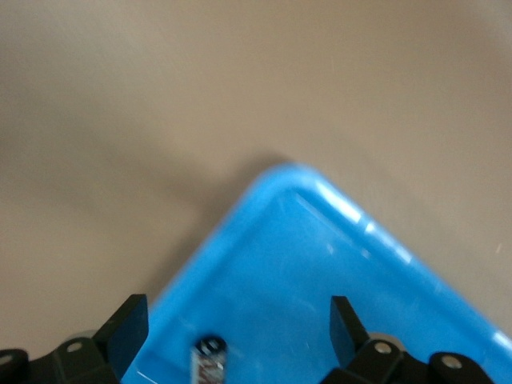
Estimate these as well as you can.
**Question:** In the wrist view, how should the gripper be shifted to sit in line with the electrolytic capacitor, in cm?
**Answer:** left 3.0, down 7.5

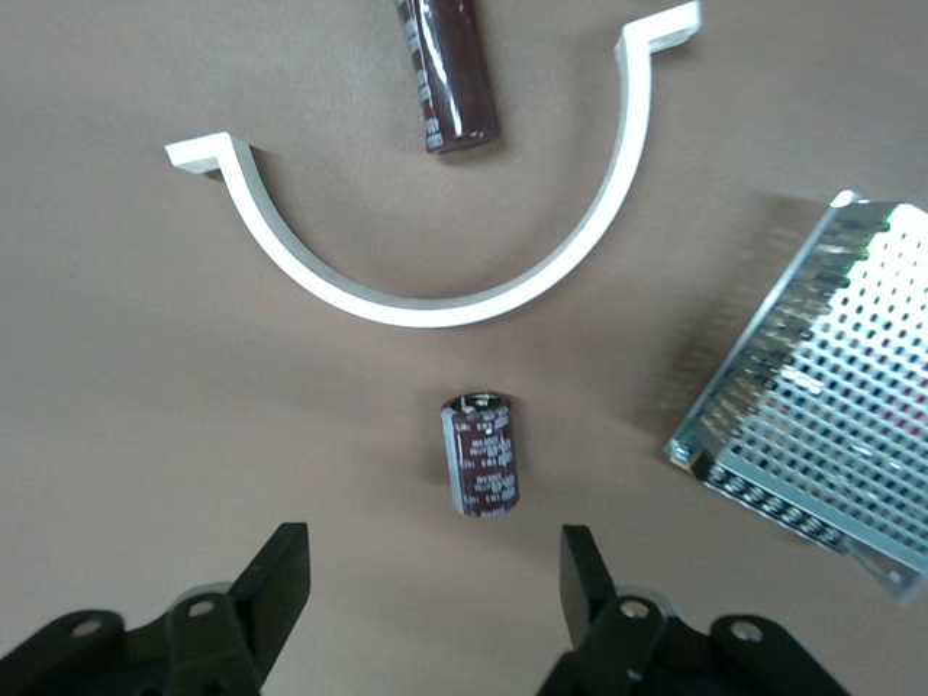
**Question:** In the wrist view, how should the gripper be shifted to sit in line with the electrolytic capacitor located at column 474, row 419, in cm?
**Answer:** right 1.3, up 3.0

